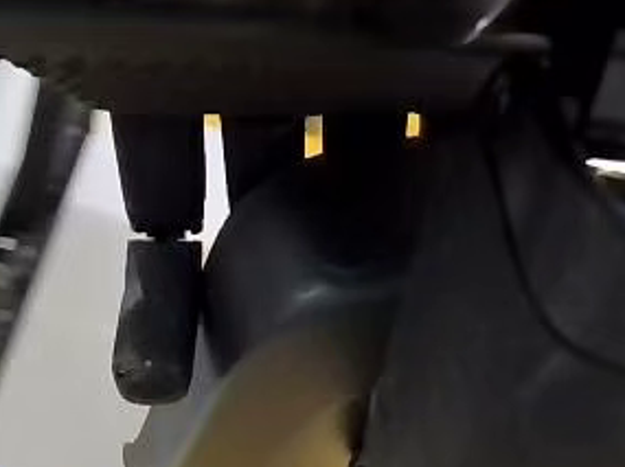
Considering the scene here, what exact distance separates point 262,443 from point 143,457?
54 millimetres

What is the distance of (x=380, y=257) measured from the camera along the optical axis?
101 mm

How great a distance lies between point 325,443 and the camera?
0.373ft

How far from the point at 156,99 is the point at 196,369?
0.057m

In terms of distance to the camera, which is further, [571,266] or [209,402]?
[209,402]

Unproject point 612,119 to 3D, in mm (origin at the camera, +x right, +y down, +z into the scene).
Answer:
(26, -10, 58)

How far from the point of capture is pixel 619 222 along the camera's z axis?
5.6 centimetres

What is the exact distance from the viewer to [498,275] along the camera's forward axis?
0.220ft

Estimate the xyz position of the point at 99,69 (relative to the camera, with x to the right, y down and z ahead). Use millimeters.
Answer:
(-25, -19, 78)

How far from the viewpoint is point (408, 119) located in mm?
117

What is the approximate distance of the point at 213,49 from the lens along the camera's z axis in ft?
0.210

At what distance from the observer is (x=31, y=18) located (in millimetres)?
61

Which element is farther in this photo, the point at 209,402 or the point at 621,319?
the point at 209,402

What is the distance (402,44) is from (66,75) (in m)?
0.041

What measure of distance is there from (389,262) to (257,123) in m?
0.043

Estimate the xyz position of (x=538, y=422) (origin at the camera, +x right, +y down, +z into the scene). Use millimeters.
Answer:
(22, 19, 66)

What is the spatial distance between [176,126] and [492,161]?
7.7cm

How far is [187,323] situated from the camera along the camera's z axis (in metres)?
0.125

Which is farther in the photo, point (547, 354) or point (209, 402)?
point (209, 402)

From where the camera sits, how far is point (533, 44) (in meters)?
0.063
